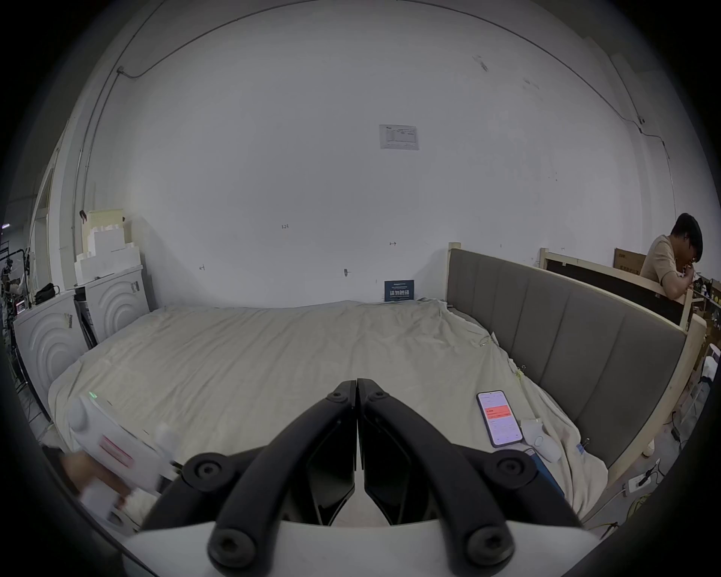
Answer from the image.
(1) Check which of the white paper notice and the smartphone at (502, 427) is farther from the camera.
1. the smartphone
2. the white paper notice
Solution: 2
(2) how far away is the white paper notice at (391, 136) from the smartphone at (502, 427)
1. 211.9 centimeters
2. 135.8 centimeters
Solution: 2
